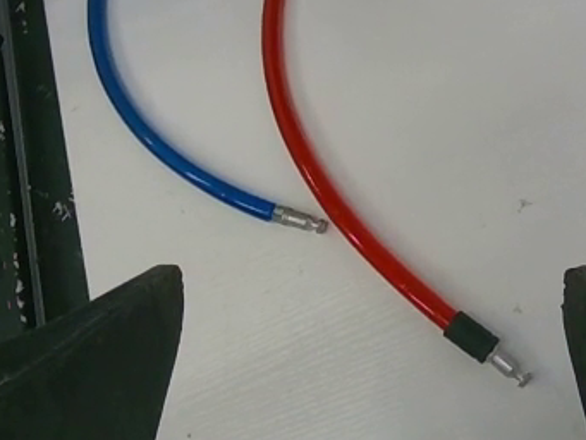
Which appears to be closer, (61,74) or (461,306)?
(461,306)

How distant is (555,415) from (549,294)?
0.062m

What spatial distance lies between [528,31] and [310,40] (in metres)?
0.145

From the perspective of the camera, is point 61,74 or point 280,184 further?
point 61,74

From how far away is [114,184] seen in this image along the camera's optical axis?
1.525 feet

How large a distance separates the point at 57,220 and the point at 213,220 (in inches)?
4.76

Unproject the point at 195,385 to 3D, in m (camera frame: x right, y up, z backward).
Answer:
(-0.054, -0.094, -0.394)

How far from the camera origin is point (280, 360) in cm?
38.3

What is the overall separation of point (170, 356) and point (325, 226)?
25.9cm

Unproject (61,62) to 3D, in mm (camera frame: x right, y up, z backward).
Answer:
(-172, 118, -523)

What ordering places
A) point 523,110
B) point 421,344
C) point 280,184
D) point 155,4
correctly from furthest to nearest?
point 155,4 > point 280,184 > point 523,110 > point 421,344

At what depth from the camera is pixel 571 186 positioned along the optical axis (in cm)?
36.3

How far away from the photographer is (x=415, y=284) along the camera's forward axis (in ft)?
1.181

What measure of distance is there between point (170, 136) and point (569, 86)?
26.0 centimetres

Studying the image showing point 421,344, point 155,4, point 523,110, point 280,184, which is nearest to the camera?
point 421,344

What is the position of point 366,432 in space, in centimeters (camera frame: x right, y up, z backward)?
(3.9, -11.1, -35.3)

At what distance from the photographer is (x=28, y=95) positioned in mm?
528

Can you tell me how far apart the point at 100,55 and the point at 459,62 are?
259 millimetres

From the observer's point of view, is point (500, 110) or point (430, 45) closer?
point (500, 110)

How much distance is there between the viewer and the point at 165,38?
19.64 inches

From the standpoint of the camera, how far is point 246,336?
1.295ft

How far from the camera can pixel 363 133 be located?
419 mm

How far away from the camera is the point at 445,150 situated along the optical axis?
1.299ft
